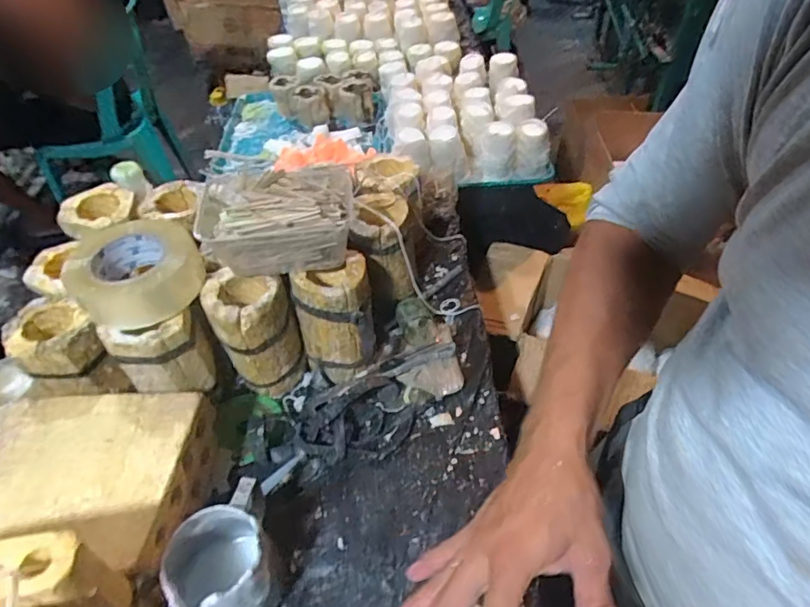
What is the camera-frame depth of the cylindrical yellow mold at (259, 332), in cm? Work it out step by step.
Edges: (224, 268), (280, 398)
True size across the line of sight ≈ 17.9 cm
Apparent size = √((280 - 224)² + (398 - 268)²) = 142 px
Focal length ≈ 520 px
Distance = focal length · true size / apparent size = 520 · 17.9 / 142 = 65.5 cm
